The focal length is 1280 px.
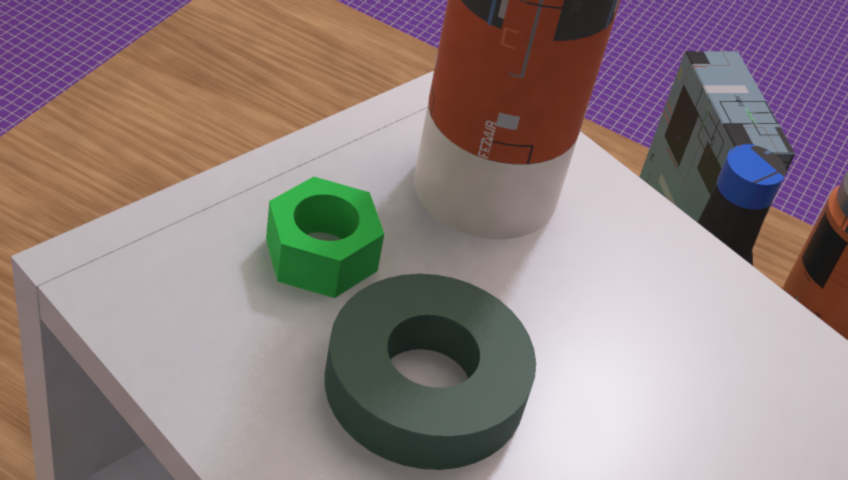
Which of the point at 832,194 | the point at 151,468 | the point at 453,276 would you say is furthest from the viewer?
the point at 832,194

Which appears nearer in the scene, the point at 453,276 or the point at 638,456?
the point at 638,456

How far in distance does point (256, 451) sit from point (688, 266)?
0.194 m

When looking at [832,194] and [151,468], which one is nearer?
[151,468]

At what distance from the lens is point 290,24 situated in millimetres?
1054

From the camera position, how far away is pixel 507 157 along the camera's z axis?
0.475m

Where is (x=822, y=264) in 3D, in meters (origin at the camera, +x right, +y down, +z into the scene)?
(0.249, 0.015, 0.802)

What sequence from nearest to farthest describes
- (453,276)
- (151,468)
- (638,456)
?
(638,456) → (453,276) → (151,468)

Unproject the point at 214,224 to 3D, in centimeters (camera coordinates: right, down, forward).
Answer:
(-8.0, -0.6, 48.9)

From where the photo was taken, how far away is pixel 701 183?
0.763m

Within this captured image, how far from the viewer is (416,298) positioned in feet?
1.482

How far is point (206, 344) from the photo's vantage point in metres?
0.447

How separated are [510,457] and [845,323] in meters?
0.453

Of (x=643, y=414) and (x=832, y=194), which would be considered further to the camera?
(x=832, y=194)

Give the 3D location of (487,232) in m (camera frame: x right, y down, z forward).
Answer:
(0.025, -0.003, 0.503)

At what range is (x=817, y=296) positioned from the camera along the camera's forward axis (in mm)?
815

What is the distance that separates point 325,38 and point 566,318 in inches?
24.13

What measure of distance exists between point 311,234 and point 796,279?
1.452ft

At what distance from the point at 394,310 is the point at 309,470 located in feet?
0.210

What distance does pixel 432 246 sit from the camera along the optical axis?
0.498 metres

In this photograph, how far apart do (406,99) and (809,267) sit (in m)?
0.368

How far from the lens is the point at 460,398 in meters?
0.423

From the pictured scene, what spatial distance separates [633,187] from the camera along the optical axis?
0.540 metres
